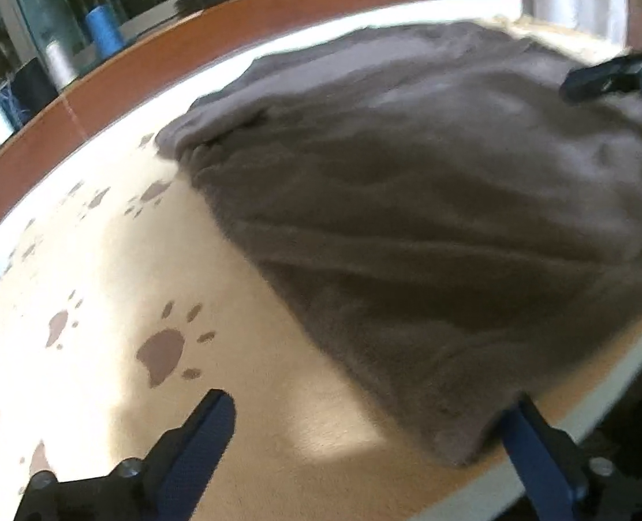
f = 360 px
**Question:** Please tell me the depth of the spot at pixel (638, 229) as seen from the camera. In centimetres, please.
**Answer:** About 14.0cm from the camera.

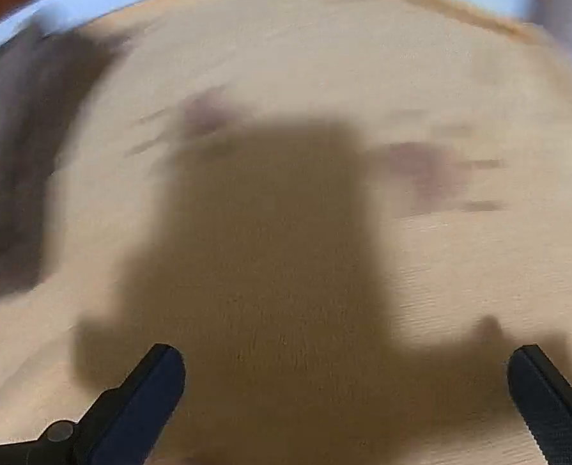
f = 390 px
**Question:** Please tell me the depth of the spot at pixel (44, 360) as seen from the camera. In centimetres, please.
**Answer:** About 13.2cm from the camera.

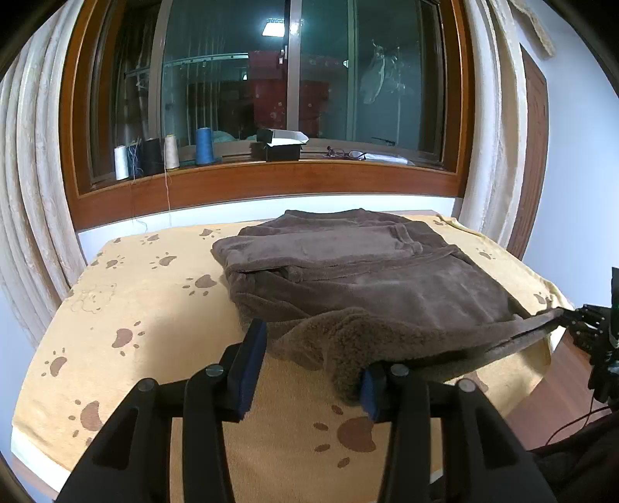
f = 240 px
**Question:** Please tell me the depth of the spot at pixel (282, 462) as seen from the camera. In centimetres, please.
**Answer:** About 15.6cm from the camera.

